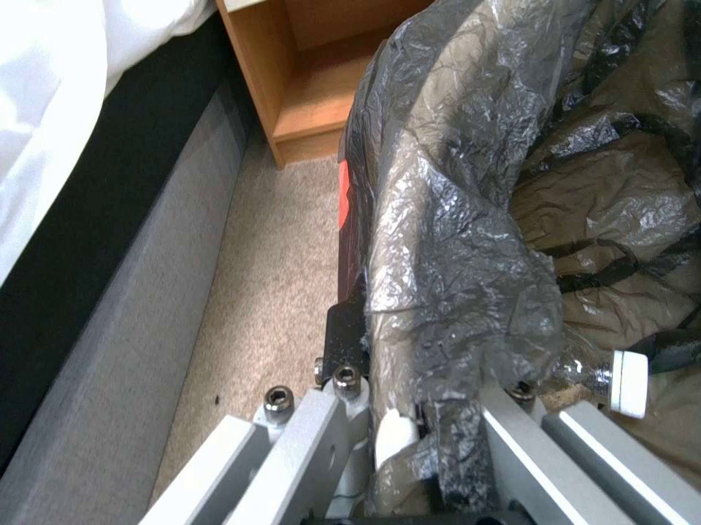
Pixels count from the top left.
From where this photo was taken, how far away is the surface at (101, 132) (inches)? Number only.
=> 17.7
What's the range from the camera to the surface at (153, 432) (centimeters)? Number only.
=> 52.5
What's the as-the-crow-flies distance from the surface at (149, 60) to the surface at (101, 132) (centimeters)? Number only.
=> 12.9
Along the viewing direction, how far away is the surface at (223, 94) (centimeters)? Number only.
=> 80.8
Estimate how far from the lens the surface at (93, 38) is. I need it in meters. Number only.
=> 0.353
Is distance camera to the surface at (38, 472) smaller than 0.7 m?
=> Yep
